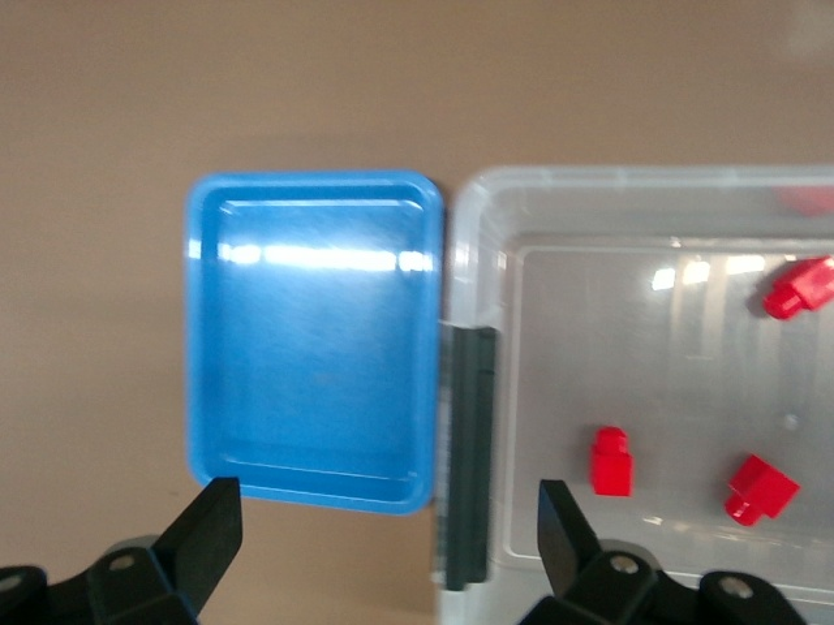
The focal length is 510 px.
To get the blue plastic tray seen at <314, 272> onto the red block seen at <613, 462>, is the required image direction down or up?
down

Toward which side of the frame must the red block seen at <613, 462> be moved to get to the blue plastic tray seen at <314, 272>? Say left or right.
left

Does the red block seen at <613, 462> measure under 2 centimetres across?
no

